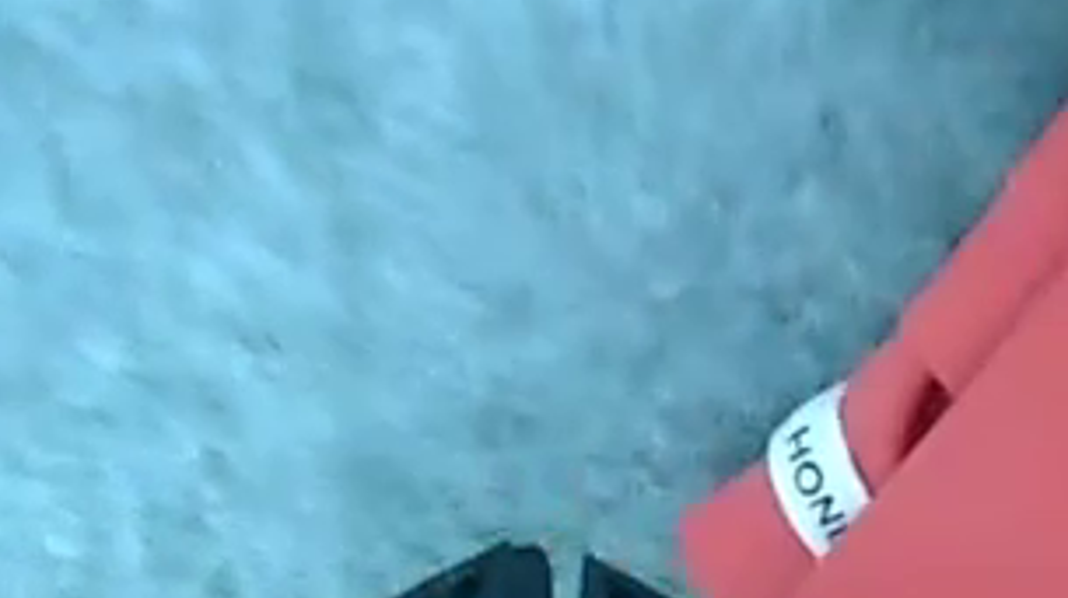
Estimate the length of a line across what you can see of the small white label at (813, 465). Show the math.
Real span ≈ 1.5 cm
Edges: (801, 408), (832, 548)
Span in pixels = sqrt((832 - 801)^2 + (548 - 408)^2) = 143 px
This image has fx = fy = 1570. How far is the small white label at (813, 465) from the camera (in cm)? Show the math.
Distance = focal length * real span / span in pixels = 1570 * 1.5 / 143 = 16.5 cm
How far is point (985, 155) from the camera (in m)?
0.162
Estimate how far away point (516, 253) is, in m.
0.172
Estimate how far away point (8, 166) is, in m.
0.171
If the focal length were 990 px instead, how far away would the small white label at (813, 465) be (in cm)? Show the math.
Distance = focal length * real span / span in pixels = 990 * 1.5 / 143 = 10.4 cm
